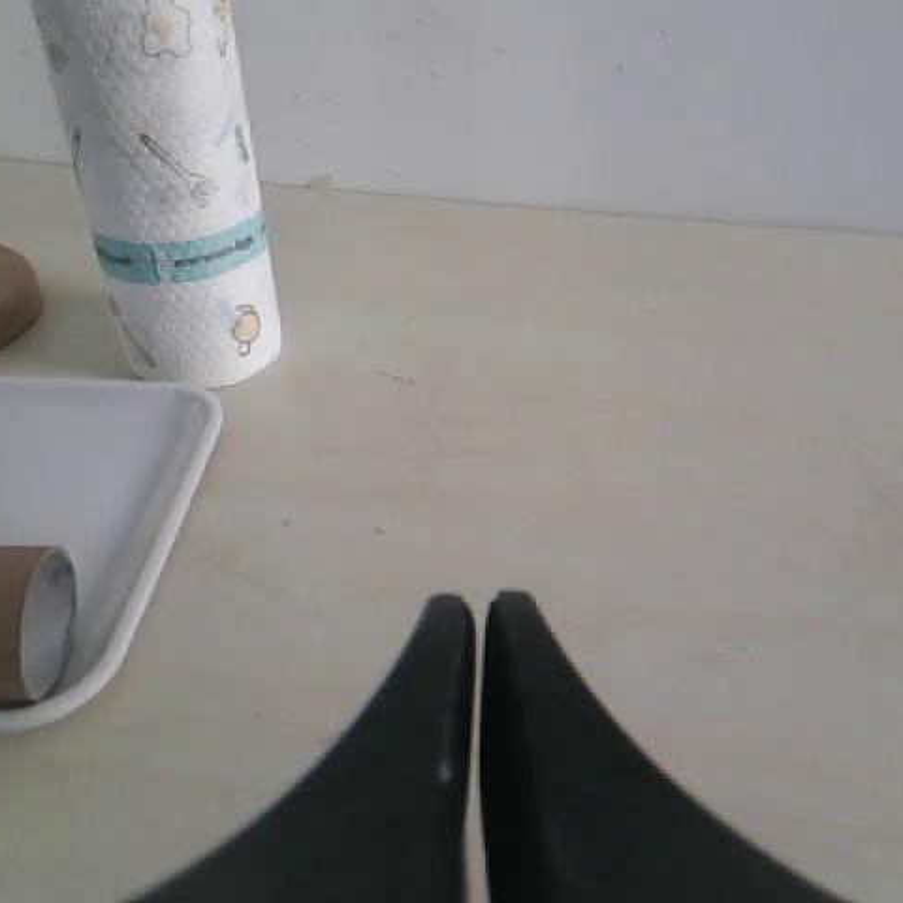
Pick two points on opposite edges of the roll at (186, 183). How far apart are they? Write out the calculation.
Physical size ≈ 7.6 cm
Endpoints: (85, 200), (255, 173)
Size in pixels = √((255 − 85)² + (200 − 173)²) = 172 px
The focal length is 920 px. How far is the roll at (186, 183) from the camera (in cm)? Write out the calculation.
Depth = focal length × physical size ÷ size in pixels = 920 × 7.6 ÷ 172 = 40.7 cm
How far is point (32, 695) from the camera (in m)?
0.303
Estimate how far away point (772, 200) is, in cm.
62.5
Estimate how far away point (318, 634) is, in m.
0.340
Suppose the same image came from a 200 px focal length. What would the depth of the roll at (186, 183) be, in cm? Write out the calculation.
Depth = focal length × physical size ÷ size in pixels = 200 × 7.6 ÷ 172 = 8.8 cm
